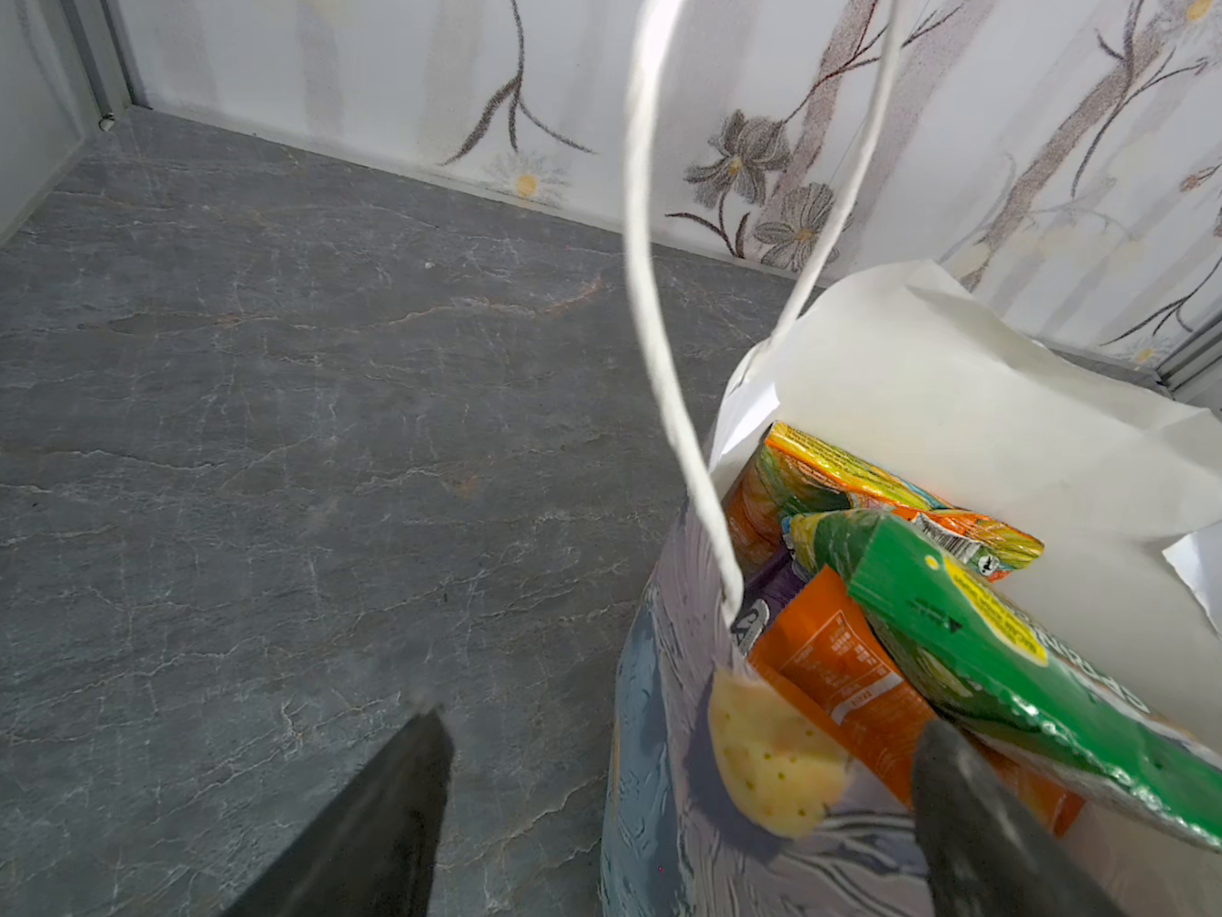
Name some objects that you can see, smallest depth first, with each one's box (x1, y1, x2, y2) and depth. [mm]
1. orange snack package: [747, 568, 1083, 836], 146 mm
2. yellow snack package: [724, 422, 1044, 582], 207 mm

